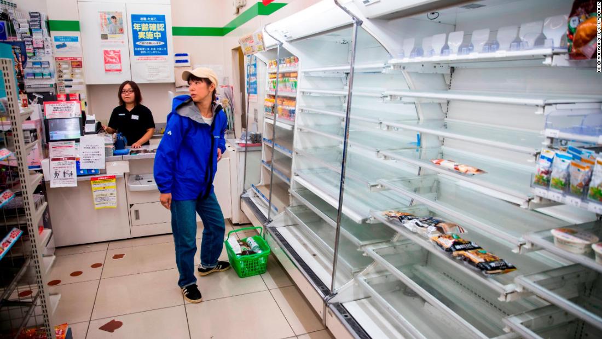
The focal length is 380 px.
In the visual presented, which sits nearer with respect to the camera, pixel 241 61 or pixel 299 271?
pixel 299 271

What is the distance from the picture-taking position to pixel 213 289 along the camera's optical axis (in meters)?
3.43

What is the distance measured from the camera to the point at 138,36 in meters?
6.01

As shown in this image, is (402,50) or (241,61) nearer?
(402,50)

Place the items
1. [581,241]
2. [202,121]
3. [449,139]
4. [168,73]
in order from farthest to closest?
[168,73] > [202,121] > [449,139] > [581,241]

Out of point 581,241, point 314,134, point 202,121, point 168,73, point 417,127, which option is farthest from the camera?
point 168,73

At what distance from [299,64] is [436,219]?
2019 millimetres

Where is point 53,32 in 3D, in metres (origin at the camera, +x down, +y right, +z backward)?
(-2.09, -3.79, -5.82)

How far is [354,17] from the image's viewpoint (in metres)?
2.34

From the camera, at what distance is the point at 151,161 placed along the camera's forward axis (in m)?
4.49

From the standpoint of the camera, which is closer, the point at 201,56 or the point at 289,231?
the point at 289,231

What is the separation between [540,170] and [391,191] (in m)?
1.51

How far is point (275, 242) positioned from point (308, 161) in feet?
2.83

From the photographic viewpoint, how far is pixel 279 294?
3.36m

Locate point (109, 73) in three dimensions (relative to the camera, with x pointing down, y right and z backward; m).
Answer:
(-1.52, -3.02, -6.01)

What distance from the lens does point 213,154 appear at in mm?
3217

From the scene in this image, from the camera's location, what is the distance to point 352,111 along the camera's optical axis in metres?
2.94

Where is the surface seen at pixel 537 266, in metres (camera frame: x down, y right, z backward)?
(0.50, 1.21, -1.96)

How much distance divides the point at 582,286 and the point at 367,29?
1.71m

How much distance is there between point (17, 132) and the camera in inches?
81.4

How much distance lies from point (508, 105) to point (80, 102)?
12.6 feet

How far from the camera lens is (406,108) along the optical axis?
2746 millimetres

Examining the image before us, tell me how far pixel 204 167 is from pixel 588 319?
2.65m
